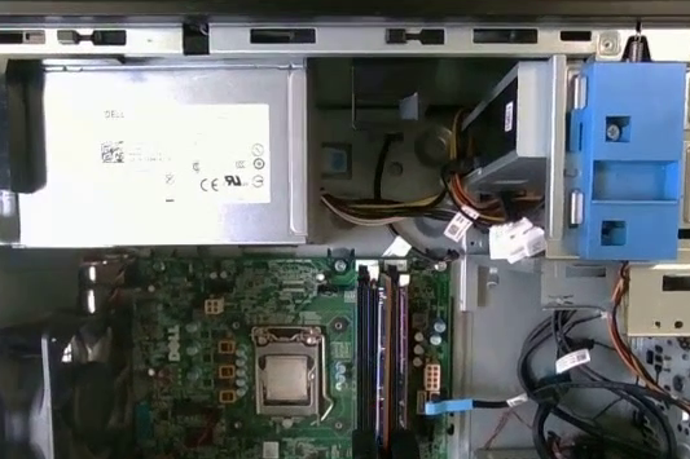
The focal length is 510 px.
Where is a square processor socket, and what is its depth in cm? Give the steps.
Location: (288, 351)
Edges: (288, 328), (290, 416)
Apparent size = √((290 - 288)² + (416 - 328)²) = 88 px
True size ≈ 6.5 cm
Depth = focal length × true size / apparent size = 510 × 6.5 / 88 = 37.7 cm
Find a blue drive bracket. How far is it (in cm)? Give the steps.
Location: (624, 159)
Edges: (622, 258), (627, 63)
Apparent size = √((627 - 622)² + (258 - 63)²) = 195 px
True size ≈ 8.0 cm
Depth = focal length × true size / apparent size = 510 × 8.0 / 195 = 20.9 cm
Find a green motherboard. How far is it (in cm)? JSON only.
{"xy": [245, 338], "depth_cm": 37.5}
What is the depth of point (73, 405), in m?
0.258
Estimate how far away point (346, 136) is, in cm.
37.1
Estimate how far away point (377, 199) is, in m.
0.368
